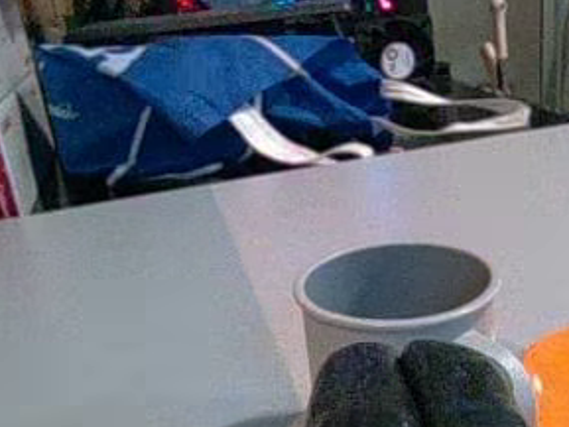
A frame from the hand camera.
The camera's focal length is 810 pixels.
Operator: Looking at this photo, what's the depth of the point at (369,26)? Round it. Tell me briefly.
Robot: About 41 inches.
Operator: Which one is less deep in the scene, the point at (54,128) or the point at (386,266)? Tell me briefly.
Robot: The point at (386,266), I think.
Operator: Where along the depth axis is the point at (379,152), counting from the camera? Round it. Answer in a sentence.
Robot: It's about 35 inches away.
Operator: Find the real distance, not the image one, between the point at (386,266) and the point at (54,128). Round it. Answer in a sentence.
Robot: It comes to 22 inches.
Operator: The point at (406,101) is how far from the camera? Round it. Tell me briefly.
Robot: Close to 37 inches.
